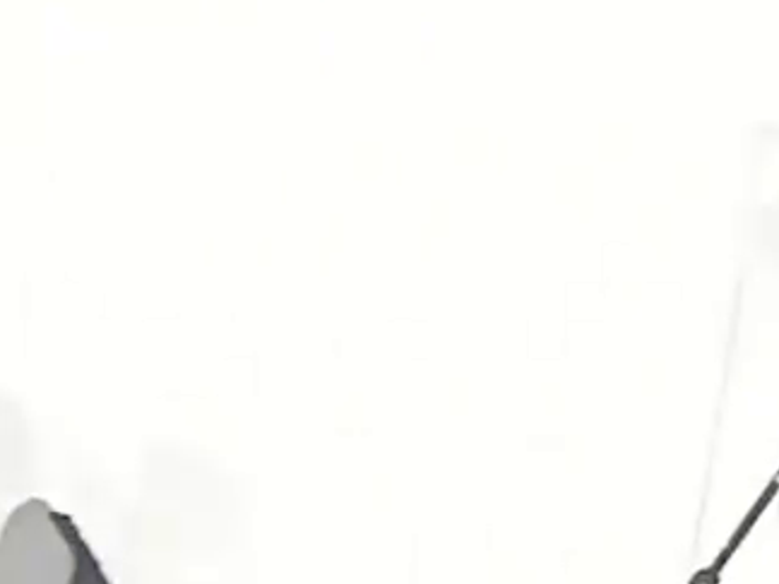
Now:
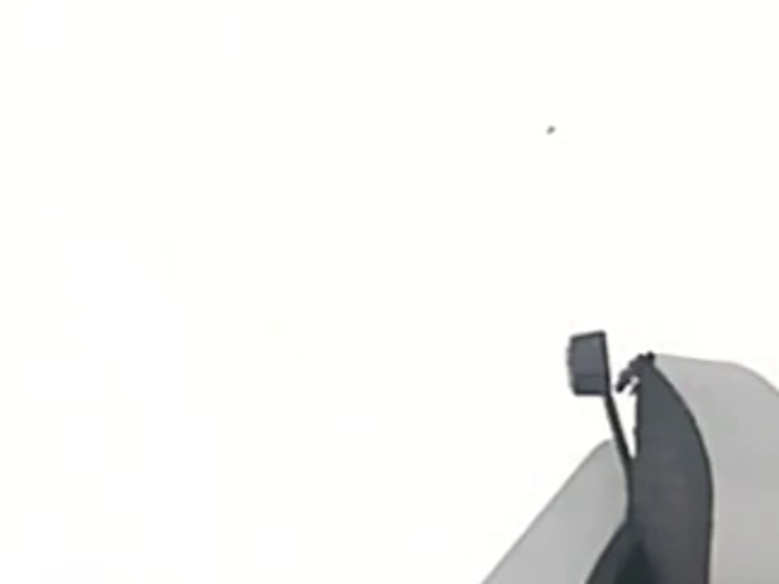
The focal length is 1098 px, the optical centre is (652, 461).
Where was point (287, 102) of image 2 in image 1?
out of view
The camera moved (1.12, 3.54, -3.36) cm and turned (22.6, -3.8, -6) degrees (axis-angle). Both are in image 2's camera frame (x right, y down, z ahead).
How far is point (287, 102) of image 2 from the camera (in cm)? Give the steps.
Match in image 1: out of view, so can't triangulate
Depth ≈ 36.7 cm
